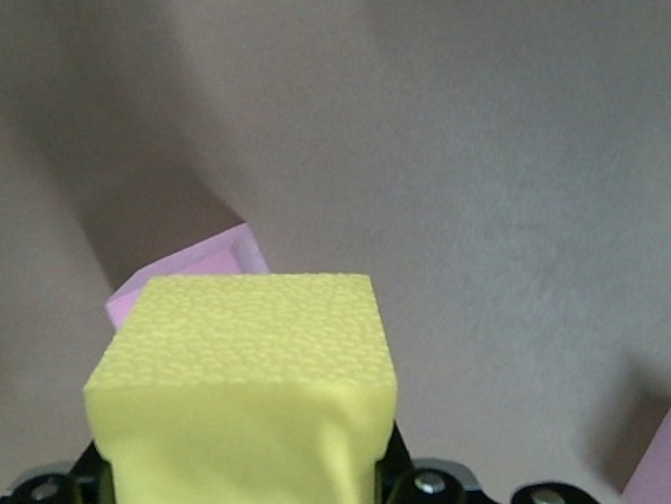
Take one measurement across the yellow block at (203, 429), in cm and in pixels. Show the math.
Physical size ≈ 5.9 cm
Endpoints: (93, 429), (390, 429)
Size in the image = 390 - 93 = 297 px
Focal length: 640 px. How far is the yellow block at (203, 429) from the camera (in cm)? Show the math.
Distance = focal length · physical size / size in the image = 640 · 5.9 / 297 = 12.7 cm
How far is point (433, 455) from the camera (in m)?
0.331
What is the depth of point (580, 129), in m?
0.308
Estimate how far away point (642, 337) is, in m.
0.321
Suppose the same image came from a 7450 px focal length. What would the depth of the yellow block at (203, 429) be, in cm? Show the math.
Distance = focal length · physical size / size in the image = 7450 · 5.9 / 297 = 148.0 cm
